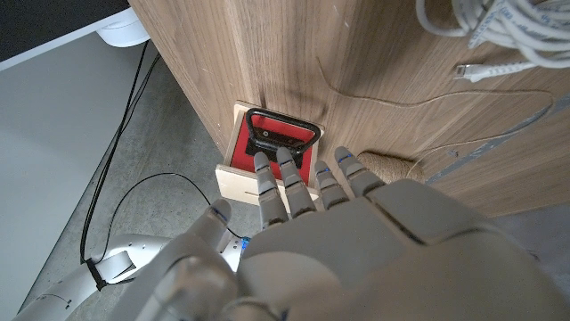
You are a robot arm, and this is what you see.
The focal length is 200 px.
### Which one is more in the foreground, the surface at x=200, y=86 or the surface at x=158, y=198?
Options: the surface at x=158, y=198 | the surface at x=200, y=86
the surface at x=200, y=86

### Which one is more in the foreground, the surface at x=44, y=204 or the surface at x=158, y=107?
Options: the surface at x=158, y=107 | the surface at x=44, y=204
the surface at x=44, y=204

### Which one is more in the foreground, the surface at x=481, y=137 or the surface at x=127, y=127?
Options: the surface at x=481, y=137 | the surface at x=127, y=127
the surface at x=481, y=137

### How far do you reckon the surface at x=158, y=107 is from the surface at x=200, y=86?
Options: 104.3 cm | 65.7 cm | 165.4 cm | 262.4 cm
104.3 cm

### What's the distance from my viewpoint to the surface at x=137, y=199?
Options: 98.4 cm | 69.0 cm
98.4 cm

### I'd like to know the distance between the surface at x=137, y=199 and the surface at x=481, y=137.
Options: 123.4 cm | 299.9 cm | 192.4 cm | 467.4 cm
123.4 cm

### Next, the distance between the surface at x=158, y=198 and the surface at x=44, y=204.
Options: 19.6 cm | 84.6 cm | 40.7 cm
40.7 cm

